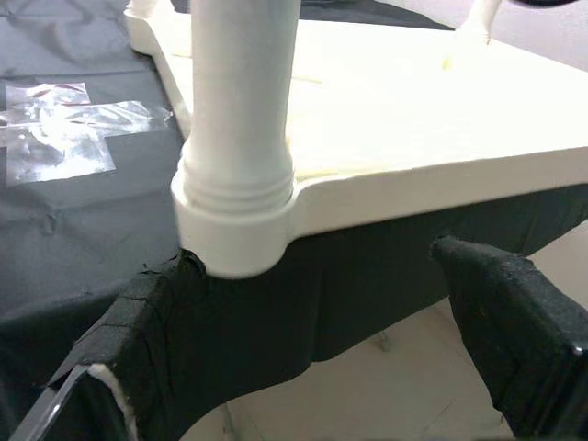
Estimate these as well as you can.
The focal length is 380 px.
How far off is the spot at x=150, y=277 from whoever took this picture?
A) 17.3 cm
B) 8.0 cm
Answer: B)
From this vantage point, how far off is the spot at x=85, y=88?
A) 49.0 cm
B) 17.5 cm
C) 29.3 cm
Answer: C)
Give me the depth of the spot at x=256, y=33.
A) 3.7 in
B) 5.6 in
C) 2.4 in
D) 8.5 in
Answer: A)
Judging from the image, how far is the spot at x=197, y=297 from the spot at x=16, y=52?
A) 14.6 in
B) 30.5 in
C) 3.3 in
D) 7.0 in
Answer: A)
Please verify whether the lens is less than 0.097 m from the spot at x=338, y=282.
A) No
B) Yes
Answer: A)
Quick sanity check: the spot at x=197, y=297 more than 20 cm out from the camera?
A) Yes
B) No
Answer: B)
